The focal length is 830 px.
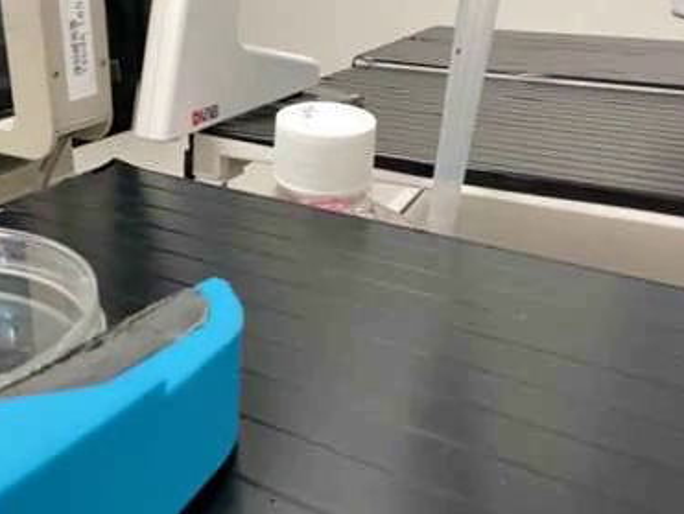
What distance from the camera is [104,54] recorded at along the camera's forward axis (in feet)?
1.021

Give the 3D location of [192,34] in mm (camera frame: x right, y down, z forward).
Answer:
(-58, -86, 314)

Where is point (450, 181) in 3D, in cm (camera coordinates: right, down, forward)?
(3.6, -2.5, 27.7)

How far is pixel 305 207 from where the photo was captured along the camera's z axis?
0.260 meters

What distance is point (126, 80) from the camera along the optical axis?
330mm

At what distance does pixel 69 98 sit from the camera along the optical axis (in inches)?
11.73

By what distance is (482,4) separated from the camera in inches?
10.09

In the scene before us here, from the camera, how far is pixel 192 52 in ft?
1.040

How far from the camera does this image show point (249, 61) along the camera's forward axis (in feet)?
1.159

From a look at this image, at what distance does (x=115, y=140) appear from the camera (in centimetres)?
32.8

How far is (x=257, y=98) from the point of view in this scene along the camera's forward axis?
14.34 inches

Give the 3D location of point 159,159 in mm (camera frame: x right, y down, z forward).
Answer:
(-74, -40, 331)
